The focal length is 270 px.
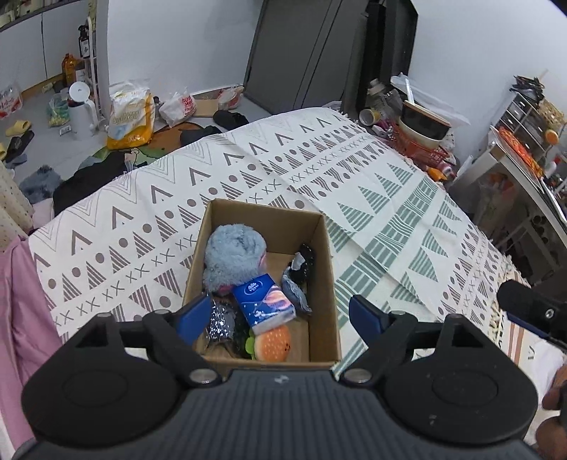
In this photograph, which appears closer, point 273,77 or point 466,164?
point 466,164

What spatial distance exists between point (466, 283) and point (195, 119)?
140.5 cm

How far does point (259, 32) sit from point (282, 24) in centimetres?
19.1

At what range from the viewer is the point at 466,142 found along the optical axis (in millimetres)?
849

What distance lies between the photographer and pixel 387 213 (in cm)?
51.4

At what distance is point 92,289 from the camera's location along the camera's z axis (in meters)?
0.296

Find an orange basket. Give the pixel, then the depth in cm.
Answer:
[426, 156], 67.1 cm

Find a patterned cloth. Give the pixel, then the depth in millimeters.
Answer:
(141, 212), 382 millimeters

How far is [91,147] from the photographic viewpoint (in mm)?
990

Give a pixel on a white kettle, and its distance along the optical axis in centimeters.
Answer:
[81, 109], 88.6 centimeters

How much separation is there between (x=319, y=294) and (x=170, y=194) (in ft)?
0.964

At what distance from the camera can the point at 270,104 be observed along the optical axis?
150.5cm

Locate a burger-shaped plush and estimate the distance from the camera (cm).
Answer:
(273, 343), 26.7 cm

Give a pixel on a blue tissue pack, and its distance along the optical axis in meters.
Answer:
(264, 302), 0.279 meters

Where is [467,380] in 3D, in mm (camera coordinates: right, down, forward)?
(48, 38, 48)

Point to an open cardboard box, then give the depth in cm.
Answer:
(319,269), 32.0 cm

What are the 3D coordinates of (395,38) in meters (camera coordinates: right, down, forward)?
(0.352, -0.606, 0.580)

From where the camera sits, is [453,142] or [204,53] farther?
[204,53]

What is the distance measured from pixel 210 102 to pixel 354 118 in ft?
2.983

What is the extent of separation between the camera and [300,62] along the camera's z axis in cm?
121.0

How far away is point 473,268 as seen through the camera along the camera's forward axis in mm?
473

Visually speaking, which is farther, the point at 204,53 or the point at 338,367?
the point at 204,53

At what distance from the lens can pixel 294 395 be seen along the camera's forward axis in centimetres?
5.3
